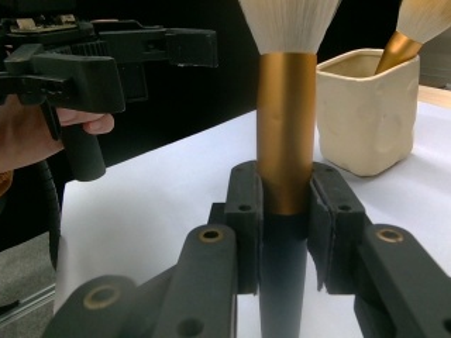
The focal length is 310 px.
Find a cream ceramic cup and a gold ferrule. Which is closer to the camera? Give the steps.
Cream ceramic cup: at (365, 113), depth ~ 27.5 cm
Gold ferrule: at (286, 68), depth ~ 7.0 cm
Compare the depths: 7.0 < 27.5
Closer: gold ferrule
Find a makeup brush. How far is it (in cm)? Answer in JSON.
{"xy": [427, 17], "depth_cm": 24.9}
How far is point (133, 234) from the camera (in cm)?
32.4
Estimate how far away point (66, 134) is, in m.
0.211
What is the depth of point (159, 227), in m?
0.323
